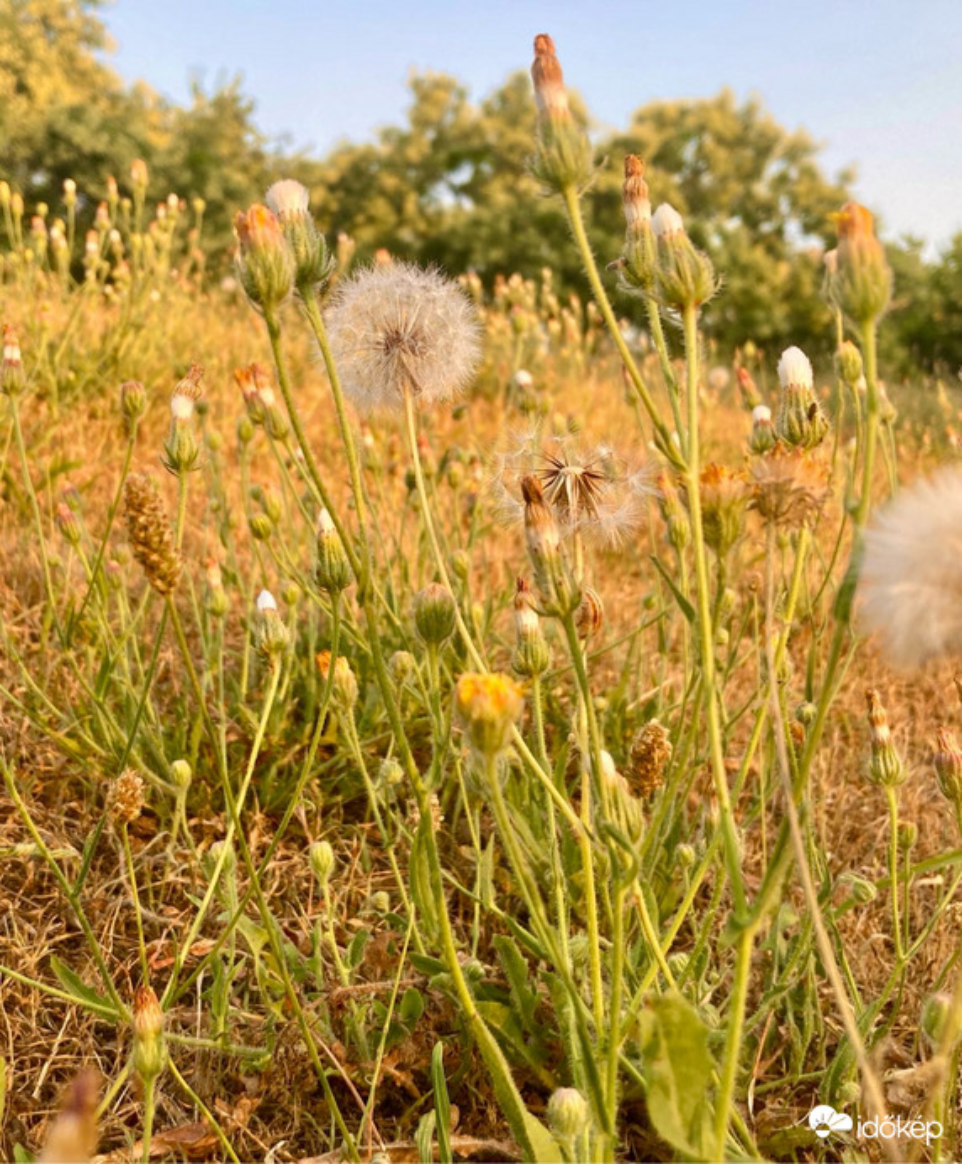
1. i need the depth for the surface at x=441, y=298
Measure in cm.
35.0 cm.
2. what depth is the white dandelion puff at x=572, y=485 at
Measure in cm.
32.1 cm.
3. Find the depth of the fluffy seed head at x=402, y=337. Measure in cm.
34.3 cm.
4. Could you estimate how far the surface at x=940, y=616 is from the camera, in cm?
21.4 cm.
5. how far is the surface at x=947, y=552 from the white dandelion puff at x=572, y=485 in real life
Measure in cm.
11.9 cm.
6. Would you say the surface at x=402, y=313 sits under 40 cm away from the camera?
Yep.
